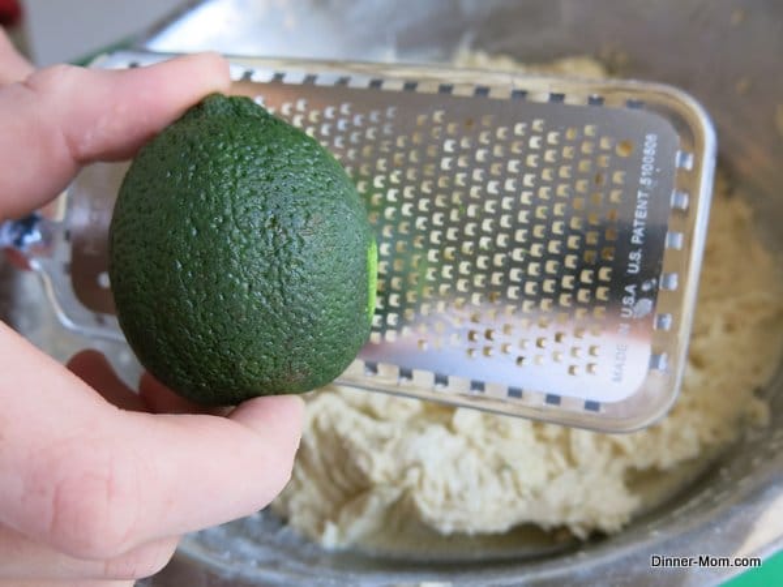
Operator: How much distance lies between pixel <162, 453> and the green fruit at <242, 257>, point to point? Answer in a sentence.
Robot: The green fruit at <242, 257> lies at a distance from pixel <162, 453> of about 4.4 cm.
Operator: Quick one: pixel <162, 453> nearer the lens than pixel <274, 189>?
Robot: Yes.
Operator: Tell me how far into the scene pixel <212, 394> sits, measured from the camera. Answer in a sentence.
Robot: Along the camera's viewing axis, pixel <212, 394> is 23.2 cm out.
Operator: How far does the camera sit from the green fruit at <242, 257>? Answer in a sentence.
Robot: The range from the camera to the green fruit at <242, 257> is 22.1 cm.
Operator: Please tell me the depth of pixel <141, 240> as seen from the camera. Answer in a sentence.
Robot: From the viewpoint of this photo, pixel <141, 240> is 22.6 cm away.
Operator: How far is pixel <274, 189> from pixel <212, 394>? Answer in a sentence.
Robot: The segment joining pixel <274, 189> and pixel <212, 394> has a length of 4.4 cm.
